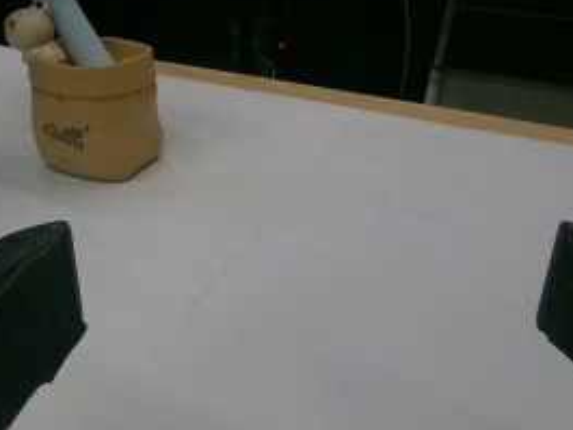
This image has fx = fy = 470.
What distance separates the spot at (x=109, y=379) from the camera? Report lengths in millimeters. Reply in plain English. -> From where the picture was taken, the spot at (x=109, y=379) is about 179 mm away.
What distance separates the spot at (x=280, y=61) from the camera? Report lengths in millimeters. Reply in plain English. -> From where the picture was taken, the spot at (x=280, y=61) is about 1958 mm away.
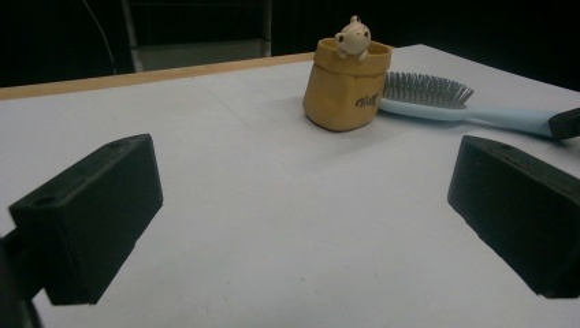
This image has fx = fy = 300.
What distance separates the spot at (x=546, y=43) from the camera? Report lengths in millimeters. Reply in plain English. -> From where the picture was taken, the spot at (x=546, y=43) is about 1029 mm away.
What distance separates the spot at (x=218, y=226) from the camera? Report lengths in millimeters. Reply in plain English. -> From where the picture was taken, the spot at (x=218, y=226) is about 192 mm away.
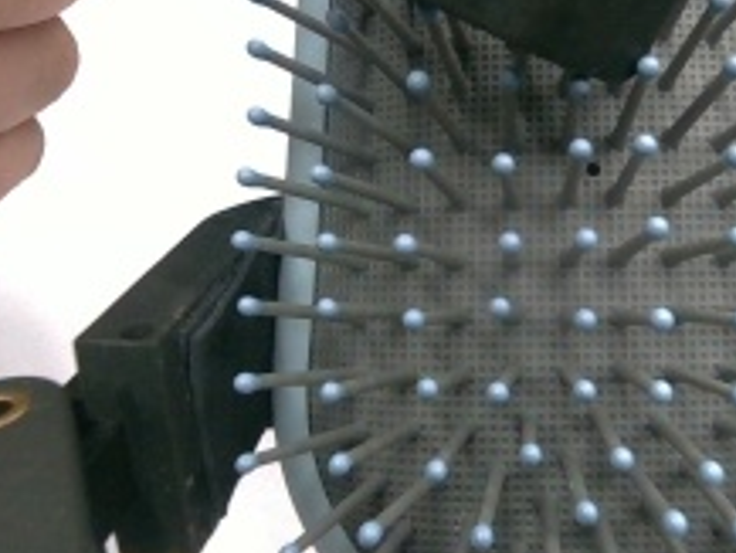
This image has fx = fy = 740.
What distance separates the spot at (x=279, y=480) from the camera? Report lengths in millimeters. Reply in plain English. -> From where the picture was taken, the spot at (x=279, y=480) is about 201 mm away.
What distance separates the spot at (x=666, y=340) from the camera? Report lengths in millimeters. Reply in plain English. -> From where the picture was taken, the spot at (x=666, y=340) is about 77 mm away.
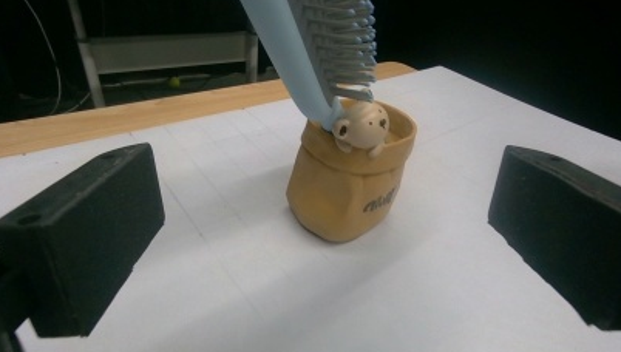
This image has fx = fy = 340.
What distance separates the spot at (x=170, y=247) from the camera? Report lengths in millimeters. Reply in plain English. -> From where the picture was taken, the spot at (x=170, y=247) is about 214 mm away.
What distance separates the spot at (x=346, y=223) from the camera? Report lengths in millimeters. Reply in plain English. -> From where the picture was taken, the spot at (x=346, y=223) is about 221 mm away.
